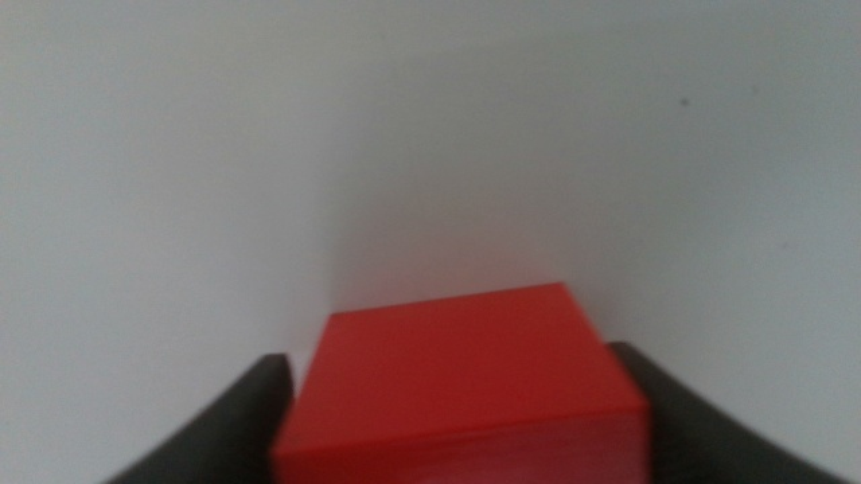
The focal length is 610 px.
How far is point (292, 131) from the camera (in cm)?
12.7
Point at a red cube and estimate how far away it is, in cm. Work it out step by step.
Pixel: (471, 389)
Edges: (306, 383), (632, 383)
Size in the image = 632 − 306 = 326 px
Real size ≈ 5.4 cm
Depth = focal length × real size ÷ size in the image = 610 × 5.4 ÷ 326 = 10.1 cm
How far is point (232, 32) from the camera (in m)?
0.12
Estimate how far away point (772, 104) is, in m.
0.13
